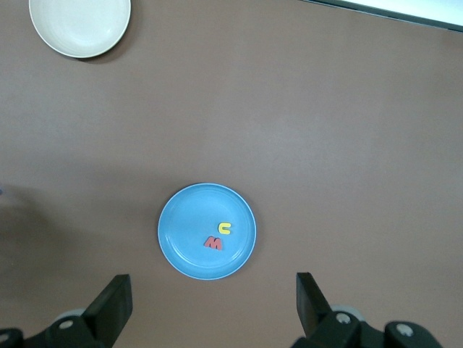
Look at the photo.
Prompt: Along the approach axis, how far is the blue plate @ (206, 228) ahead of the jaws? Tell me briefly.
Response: 16.0 in along the approach axis.

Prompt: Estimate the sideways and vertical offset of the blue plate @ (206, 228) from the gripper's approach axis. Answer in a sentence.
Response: Move the gripper 1.6 in left and 3.8 in down.

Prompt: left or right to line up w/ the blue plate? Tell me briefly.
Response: Left, judging by the image.

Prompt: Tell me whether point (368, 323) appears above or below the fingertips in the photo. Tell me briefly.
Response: Point (368, 323) appears below the fingertips in the photo.

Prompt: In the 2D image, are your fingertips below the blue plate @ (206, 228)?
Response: Yes.

